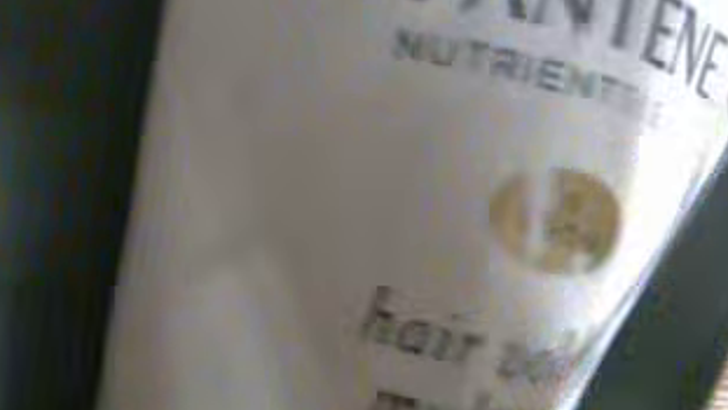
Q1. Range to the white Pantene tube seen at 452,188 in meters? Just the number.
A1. 0.066

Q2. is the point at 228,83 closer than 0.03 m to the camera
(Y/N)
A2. N

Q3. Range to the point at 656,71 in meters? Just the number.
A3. 0.069

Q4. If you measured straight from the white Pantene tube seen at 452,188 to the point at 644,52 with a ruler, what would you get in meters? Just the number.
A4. 0.020

